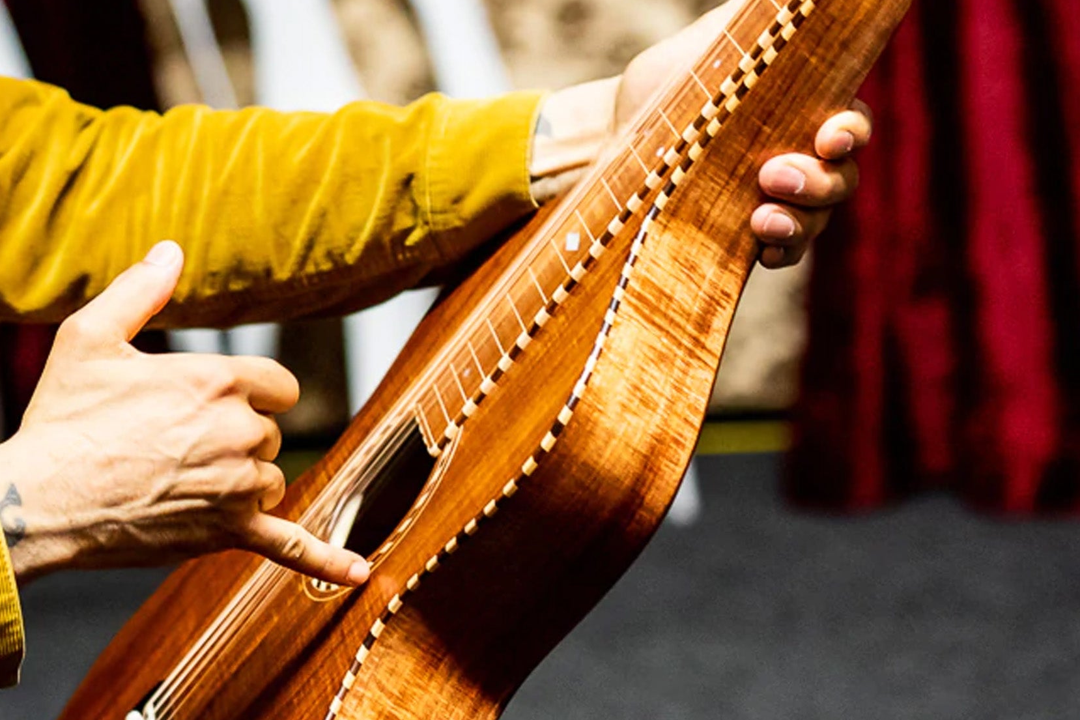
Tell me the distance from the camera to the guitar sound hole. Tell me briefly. That's 132 centimeters.
